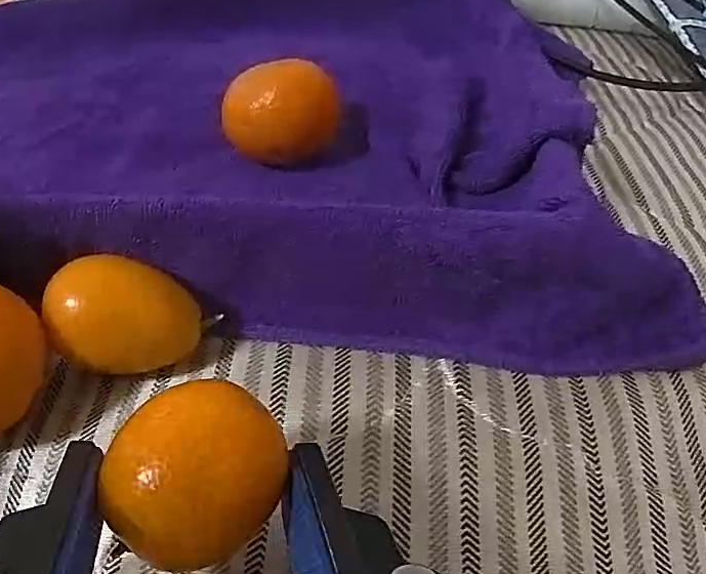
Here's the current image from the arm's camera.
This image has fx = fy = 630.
In the real scene, point (x=56, y=29) and the striped bedcover seen at (x=641, y=525) are separated by 0.360m, point to point.
The straight-line distance between point (x=586, y=17) and the smaller orange seen at (x=192, y=475) is 0.333m.
The straight-line distance between point (x=575, y=229) and point (x=454, y=194) is 0.065m.
Judging by eye, the smaller orange seen at (x=192, y=475) is 0.096m from the camera.
The striped bedcover seen at (x=641, y=525) has a depth from the camera of 0.131m.
Between point (x=478, y=341) and point (x=516, y=67), the one that comes first in depth is point (x=478, y=341).
Point (x=575, y=229) sits 0.146m from the camera.
